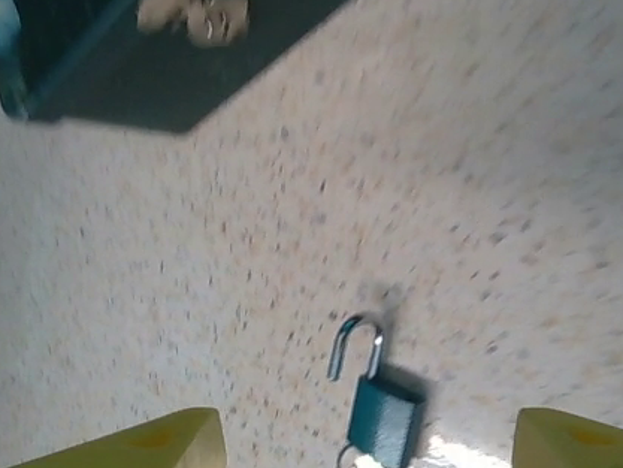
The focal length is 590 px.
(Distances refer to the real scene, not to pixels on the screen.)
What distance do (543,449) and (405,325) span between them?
0.401 ft

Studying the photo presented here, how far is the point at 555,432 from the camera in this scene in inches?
3.06

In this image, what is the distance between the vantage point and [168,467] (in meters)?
0.07

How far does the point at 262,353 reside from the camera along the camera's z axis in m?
0.24

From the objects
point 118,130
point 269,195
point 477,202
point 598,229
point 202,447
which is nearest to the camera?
point 202,447

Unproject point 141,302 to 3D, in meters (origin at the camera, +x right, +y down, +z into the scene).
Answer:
(-0.084, 0.034, 0.298)

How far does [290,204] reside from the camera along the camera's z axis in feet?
0.77

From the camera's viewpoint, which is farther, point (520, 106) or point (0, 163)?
point (0, 163)

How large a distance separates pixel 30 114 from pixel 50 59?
2.4 cm

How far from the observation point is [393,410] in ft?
0.64

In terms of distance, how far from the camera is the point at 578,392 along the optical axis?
0.16 metres

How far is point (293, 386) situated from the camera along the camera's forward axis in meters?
0.23

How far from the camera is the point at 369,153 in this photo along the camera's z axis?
209mm

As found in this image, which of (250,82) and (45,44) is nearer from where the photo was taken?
(45,44)

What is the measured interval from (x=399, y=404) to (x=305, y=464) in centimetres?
5.8

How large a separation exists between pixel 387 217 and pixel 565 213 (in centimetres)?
6.1

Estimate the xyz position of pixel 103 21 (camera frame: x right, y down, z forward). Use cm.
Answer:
(-6.3, -6.5, 18.3)

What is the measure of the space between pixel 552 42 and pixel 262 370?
0.17 metres

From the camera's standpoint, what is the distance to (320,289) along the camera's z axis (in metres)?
0.22

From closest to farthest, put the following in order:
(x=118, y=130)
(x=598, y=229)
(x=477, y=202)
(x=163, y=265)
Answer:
(x=598, y=229) → (x=477, y=202) → (x=163, y=265) → (x=118, y=130)

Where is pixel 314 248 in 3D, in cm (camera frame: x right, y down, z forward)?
(0.2, 0.6, 22.6)

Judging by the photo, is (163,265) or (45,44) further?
(163,265)

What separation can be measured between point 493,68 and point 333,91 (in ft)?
0.21
